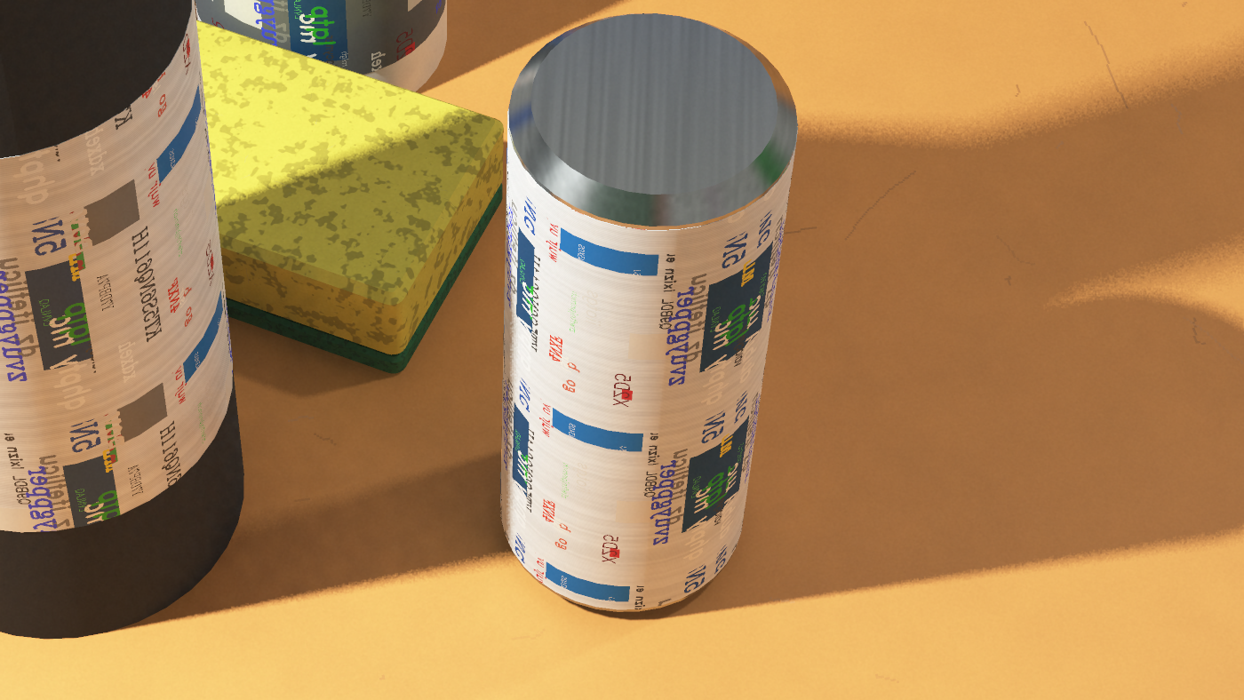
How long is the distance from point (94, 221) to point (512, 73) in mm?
218

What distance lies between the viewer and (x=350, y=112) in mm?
641

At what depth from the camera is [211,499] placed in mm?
579

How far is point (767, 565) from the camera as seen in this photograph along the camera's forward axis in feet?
1.975

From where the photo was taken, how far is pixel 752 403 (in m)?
0.554

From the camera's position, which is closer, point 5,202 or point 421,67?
point 5,202

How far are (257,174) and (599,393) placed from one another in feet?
0.442

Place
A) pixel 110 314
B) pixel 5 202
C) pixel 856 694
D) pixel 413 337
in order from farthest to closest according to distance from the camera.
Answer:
pixel 413 337 > pixel 856 694 > pixel 110 314 > pixel 5 202

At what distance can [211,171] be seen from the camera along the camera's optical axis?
20.78 inches

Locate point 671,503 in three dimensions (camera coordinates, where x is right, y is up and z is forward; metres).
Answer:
(0.010, -0.031, 0.558)

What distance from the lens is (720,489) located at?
0.565m

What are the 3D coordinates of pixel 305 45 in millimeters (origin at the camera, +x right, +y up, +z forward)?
(-75, 72, 655)

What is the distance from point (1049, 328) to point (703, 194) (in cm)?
18.0

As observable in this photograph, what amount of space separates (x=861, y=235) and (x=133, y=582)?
0.196 metres

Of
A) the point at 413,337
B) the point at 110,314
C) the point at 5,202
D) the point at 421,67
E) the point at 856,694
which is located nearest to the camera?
the point at 5,202

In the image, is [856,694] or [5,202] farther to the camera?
[856,694]

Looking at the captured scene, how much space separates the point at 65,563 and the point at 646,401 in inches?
4.97

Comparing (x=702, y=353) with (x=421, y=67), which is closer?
(x=702, y=353)

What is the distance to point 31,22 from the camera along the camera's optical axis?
0.444m

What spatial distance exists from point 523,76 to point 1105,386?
19.2 centimetres

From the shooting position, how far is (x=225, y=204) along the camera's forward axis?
62.2 cm

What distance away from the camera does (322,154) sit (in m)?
0.633

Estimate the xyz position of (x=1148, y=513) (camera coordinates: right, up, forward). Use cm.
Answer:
(11.7, -3.6, 61.5)
